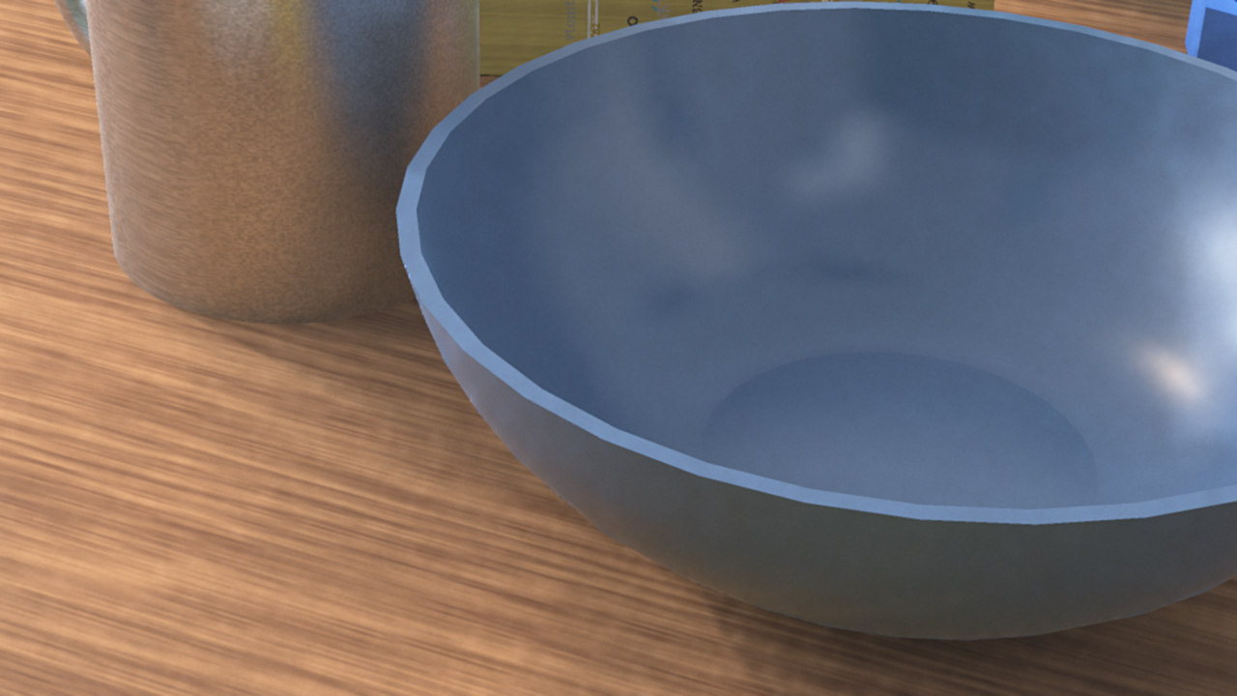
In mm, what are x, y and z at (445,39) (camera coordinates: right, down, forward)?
(-30, -54, 379)

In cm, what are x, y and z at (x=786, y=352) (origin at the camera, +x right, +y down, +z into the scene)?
(2.9, 0.1, 37.7)

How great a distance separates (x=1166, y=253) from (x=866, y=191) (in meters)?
0.055

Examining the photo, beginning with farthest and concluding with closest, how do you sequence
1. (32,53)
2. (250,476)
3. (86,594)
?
(32,53), (250,476), (86,594)

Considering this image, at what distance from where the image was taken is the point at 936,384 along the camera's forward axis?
37.0 centimetres

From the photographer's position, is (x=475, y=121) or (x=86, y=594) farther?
(x=475, y=121)

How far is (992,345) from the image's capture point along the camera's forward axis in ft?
1.246

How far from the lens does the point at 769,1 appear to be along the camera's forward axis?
469 mm

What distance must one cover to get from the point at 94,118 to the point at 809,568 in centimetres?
24.1

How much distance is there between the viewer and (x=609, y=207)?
1.240ft

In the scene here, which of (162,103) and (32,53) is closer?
(162,103)

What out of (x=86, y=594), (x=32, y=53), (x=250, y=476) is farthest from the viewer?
(x=32, y=53)

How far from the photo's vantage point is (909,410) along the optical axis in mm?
363

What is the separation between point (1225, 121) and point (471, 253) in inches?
5.20

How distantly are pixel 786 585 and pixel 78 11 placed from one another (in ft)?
0.730

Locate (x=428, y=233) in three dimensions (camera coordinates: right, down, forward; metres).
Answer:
(-0.029, -0.017, 0.328)

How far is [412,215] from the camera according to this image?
0.322 m

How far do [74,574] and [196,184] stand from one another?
81mm

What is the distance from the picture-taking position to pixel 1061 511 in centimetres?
26.3

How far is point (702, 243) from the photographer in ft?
1.266

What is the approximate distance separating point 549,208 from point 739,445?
53 mm

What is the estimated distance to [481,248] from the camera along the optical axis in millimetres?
349
